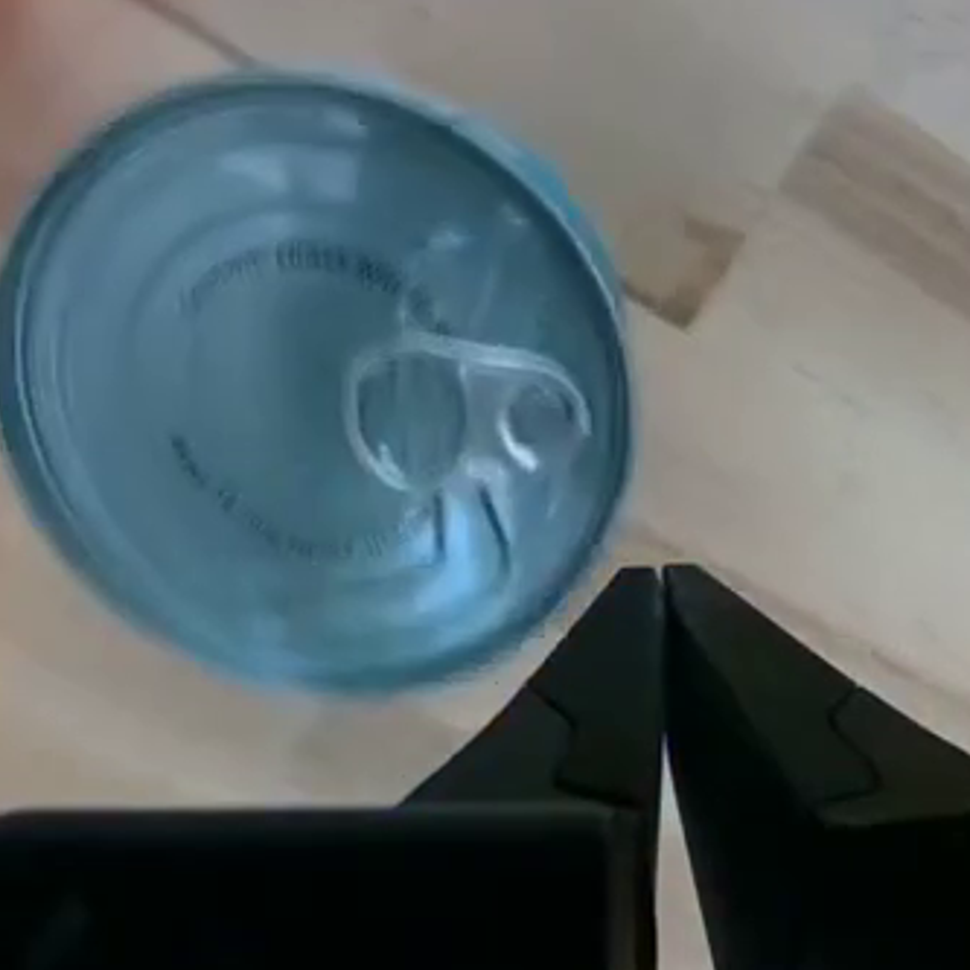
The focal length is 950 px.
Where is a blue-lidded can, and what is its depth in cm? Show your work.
Pixel: (307, 377)
Edge pixels: (211, 662), (411, 103)
Size in the image = √((411 - 211)² + (662 - 103)²) = 594 px
True size ≈ 8.0 cm
Depth = focal length × true size / size in the image = 950 × 8.0 / 594 = 12.8 cm
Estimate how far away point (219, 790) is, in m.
0.188
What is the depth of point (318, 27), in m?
0.137
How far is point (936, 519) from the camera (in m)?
0.160
